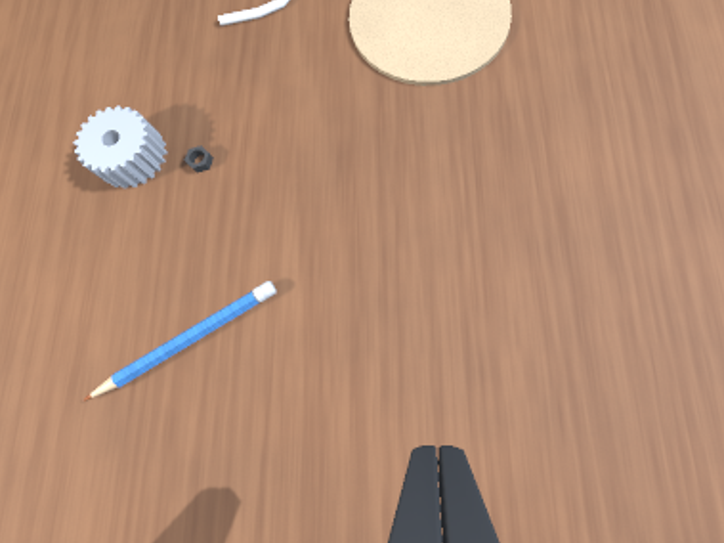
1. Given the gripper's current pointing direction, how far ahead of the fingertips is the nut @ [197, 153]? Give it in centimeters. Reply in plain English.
The forward distance from the fingertips along the gripper's pointing direction to the nut @ [197, 153] is 20.0 cm.
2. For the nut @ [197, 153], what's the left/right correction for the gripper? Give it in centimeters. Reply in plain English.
Laterally, the nut @ [197, 153] lies away from the gripper tips by 13.0 cm to the left.
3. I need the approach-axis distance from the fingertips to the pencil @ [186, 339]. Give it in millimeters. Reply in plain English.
Only counting the approach direction, the pencil @ [186, 339] is forward of the fingertip plane by 118 mm.
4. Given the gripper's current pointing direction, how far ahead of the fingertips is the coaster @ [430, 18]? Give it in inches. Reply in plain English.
Depth-wise, along the approach, the coaster @ [430, 18] lies in front of the fingers by 10.2 in.
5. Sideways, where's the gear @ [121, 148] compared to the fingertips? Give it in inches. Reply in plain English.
Lining my fingers up with the gear @ [121, 148] takes a sideways move of 6.5 in to the left.
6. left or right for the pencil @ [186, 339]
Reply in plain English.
To line up with the pencil @ [186, 339], the gripper must shift left.
